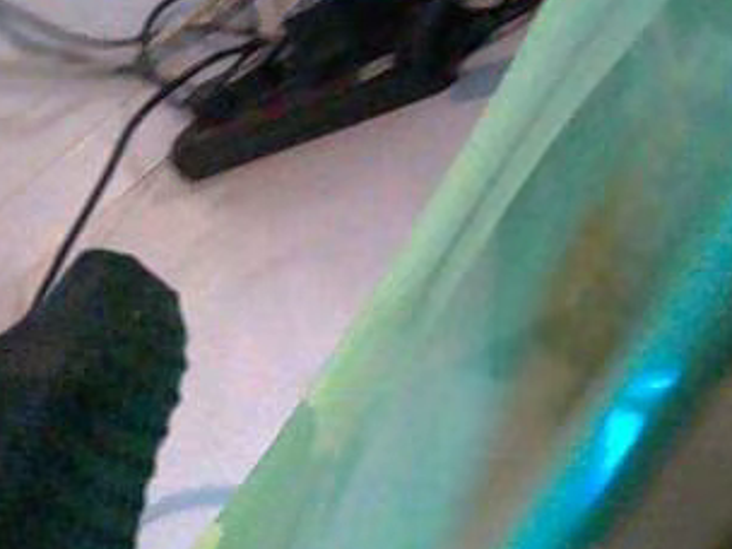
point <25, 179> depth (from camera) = 724 mm
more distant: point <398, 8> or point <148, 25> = point <148, 25>
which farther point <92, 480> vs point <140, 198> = point <140, 198>
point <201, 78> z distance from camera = 729 mm
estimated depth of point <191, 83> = 732 mm
